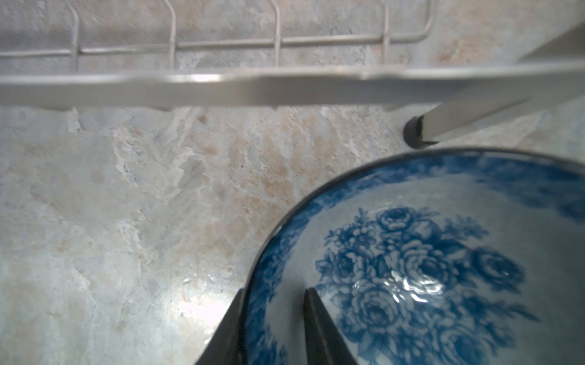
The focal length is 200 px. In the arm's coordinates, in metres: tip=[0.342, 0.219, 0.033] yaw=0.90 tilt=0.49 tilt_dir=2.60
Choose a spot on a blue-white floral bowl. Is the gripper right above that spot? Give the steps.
Blue-white floral bowl: pixel (427, 268)
Spot straight below the gripper: (274, 299)
Error right in the picture: about 0.070 m
Error up in the picture: about 0.013 m
Picture right, in the arm's axes = (cos(yaw), sin(yaw)) = (cos(0.90), sin(0.90)) = (0.622, 0.783)
Picture up, in the arm's axes = (-sin(yaw), cos(yaw)) = (-0.783, 0.622)
Move = error right * picture right + error up * picture up = 0.070 * (0.622, 0.783) + 0.013 * (-0.783, 0.622) = (0.033, 0.063) m
New position = tip + move = (0.342, 0.219) + (0.033, 0.063) = (0.375, 0.282) m
Length of the move = sqrt(0.033^2 + 0.063^2) = 0.071 m
Lined up (within 0.02 m)? 0.071 >= 0.02, so no
